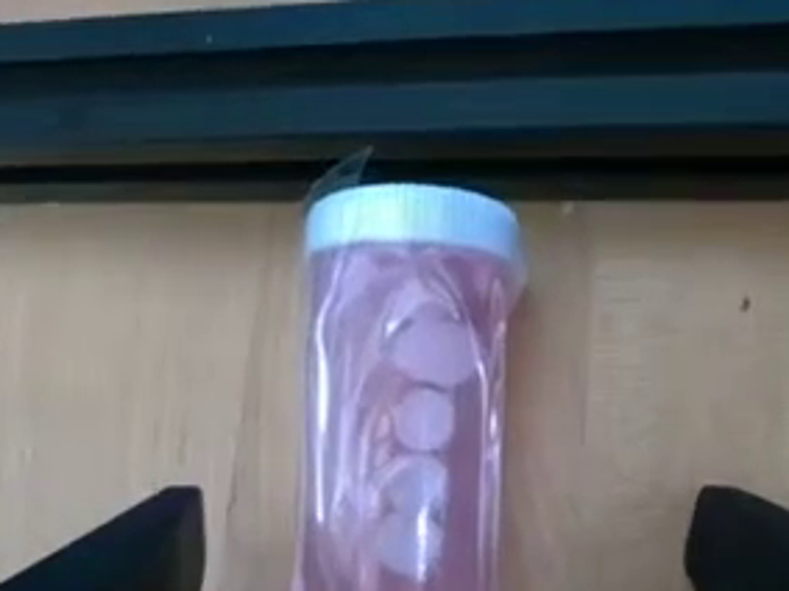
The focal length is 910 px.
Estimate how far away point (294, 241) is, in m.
0.135
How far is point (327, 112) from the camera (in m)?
0.118
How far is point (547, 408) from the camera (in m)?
0.119
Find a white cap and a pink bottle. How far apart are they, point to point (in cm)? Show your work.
White cap: at (386, 213), depth ≈ 10.5 cm
Pink bottle: at (416, 257), depth ≈ 10.6 cm
Offset across the image ≈ 0.6 cm
Depth offset = 10.6 - 10.5 = 0.1 cm
Straight-line distance = sqrt(offset across the image^2 + depth offset^2) = sqrt(0.6^2 + 0.1^2) = 0.6 cm
